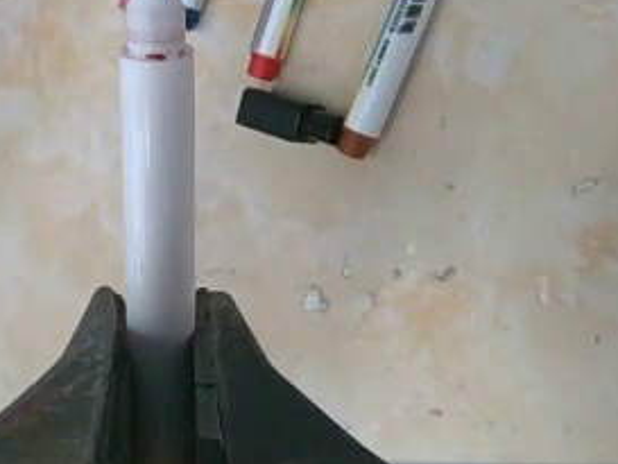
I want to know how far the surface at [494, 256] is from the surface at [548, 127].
1.4 in
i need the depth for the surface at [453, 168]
9.5 in
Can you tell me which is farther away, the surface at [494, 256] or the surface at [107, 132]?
the surface at [107, 132]
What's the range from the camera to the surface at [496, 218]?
9.3 in
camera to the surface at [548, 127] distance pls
8.9 in
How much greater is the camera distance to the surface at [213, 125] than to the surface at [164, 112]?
7.3 in
